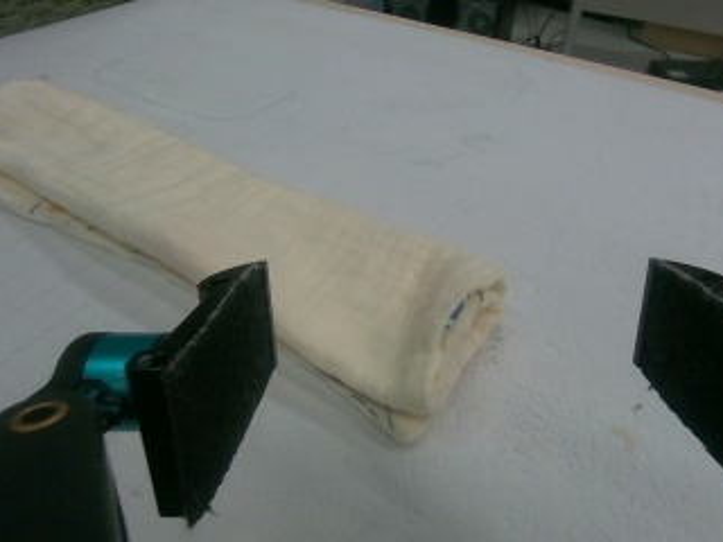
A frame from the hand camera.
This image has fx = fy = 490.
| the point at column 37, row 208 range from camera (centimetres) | 24.8 |
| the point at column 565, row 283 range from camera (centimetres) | 21.1 |
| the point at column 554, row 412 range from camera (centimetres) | 16.7 |
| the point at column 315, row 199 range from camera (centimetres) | 22.3 |
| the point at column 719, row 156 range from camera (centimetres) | 28.4 |
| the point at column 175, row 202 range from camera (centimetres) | 22.2 |
